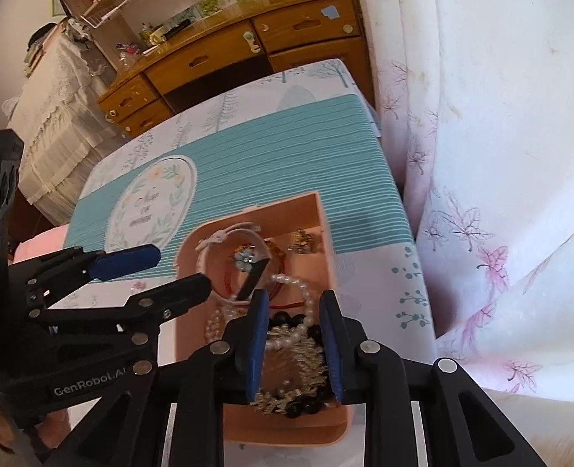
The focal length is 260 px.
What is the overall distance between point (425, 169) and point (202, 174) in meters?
0.43

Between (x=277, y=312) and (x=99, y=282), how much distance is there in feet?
1.02

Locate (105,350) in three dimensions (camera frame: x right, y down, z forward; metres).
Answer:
(-0.071, 0.045, 0.074)

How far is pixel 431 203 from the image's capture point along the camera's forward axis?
1.228 ft

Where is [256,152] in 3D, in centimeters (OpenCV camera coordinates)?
(-4.0, -10.5, 31.9)

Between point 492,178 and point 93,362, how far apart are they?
337 millimetres

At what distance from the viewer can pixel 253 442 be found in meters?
0.13

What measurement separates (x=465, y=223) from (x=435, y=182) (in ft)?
0.25

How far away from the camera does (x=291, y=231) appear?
0.784 ft

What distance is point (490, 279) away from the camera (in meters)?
0.30

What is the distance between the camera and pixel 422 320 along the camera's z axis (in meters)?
0.17

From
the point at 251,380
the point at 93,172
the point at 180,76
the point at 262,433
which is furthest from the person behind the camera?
the point at 180,76

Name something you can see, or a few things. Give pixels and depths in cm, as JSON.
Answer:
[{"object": "pearls", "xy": [293, 284], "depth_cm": 20.4}]

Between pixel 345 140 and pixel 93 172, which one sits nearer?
pixel 345 140

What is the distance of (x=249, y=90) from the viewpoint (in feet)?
1.36

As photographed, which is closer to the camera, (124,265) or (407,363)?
(407,363)

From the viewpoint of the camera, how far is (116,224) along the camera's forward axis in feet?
1.21

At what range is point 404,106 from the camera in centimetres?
52.7
